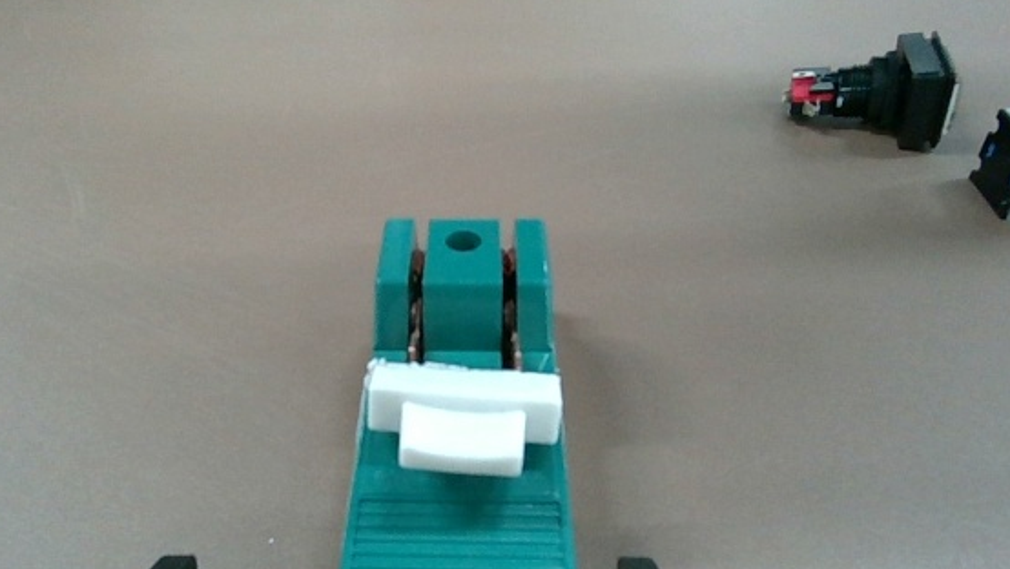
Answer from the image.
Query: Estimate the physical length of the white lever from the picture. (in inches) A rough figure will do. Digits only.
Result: 1
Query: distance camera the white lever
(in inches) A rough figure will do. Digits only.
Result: 5
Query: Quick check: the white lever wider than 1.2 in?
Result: No
